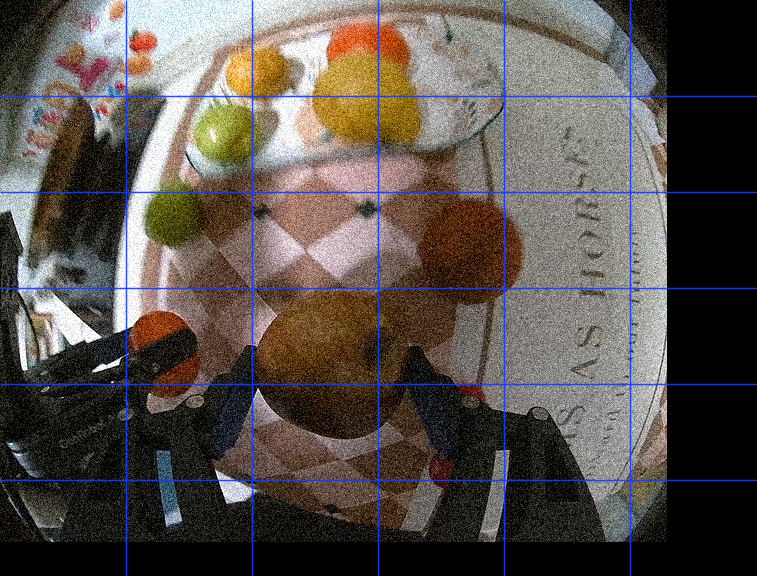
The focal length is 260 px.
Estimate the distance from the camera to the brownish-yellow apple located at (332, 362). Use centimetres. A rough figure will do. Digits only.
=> 8
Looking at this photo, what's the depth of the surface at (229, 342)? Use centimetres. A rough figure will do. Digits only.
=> 19
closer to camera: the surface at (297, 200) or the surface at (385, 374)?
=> surface at (385, 374)
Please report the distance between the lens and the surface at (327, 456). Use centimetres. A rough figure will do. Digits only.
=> 16
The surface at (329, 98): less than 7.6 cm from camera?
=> nope
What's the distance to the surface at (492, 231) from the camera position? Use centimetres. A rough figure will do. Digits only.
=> 10
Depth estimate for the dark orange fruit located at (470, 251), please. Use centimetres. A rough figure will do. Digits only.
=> 10
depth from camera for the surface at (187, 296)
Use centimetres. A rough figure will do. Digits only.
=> 21
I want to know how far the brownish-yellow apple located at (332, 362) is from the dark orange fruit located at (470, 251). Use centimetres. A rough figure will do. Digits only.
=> 7
